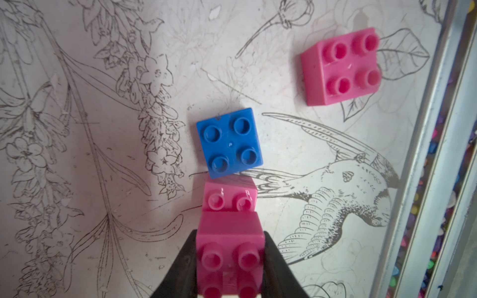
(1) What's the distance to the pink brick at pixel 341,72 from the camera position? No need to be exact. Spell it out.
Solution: Nine centimetres
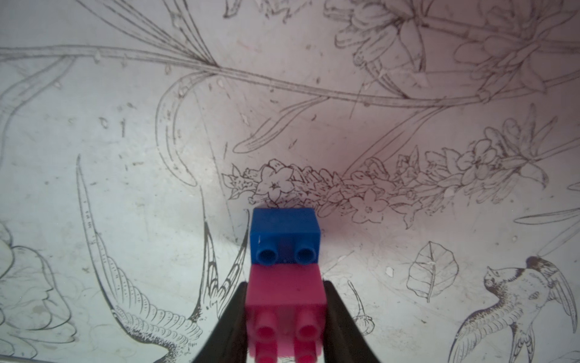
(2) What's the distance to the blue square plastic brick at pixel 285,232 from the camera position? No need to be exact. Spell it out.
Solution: Nine centimetres
